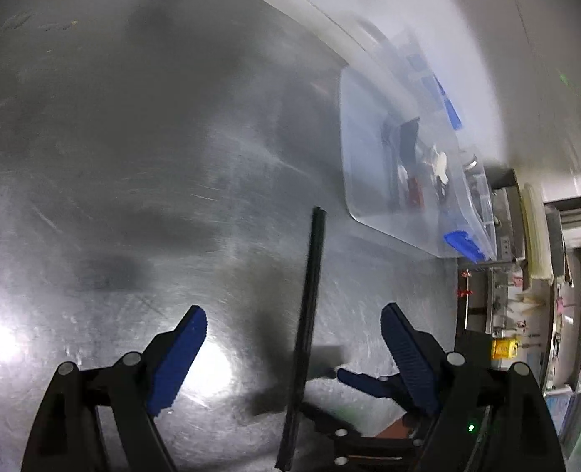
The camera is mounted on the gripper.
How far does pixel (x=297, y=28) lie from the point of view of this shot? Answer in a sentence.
It's about 281 mm away.

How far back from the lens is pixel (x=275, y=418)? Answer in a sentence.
It's 196 mm away.

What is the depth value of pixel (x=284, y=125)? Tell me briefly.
Depth: 250 mm.

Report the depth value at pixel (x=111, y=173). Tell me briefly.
Roughly 140 mm.

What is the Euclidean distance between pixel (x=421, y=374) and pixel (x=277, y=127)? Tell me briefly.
About 241 mm.

